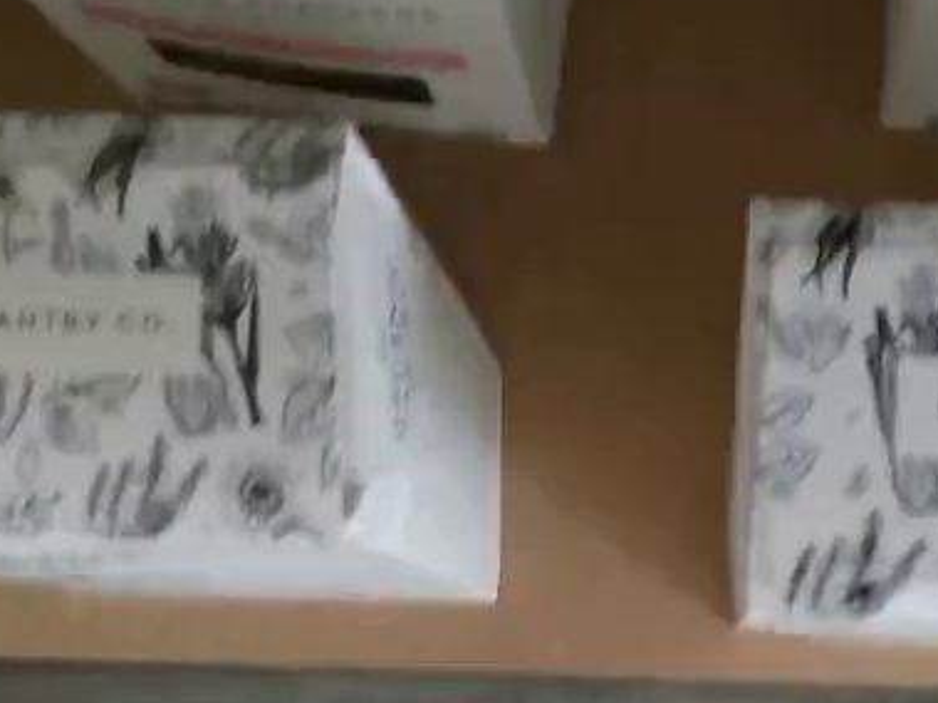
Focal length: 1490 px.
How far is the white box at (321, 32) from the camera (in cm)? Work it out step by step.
Physical size ≈ 12.4 cm
Opposite edges: (63, 32), (565, 32)
Apparent size = 565 − 63 = 502 px
Distance from the camera = focal length × physical size / apparent size = 1490 × 12.4 / 502 = 36.8 cm
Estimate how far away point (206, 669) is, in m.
0.476
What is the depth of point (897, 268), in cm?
22.1
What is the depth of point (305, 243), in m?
0.221
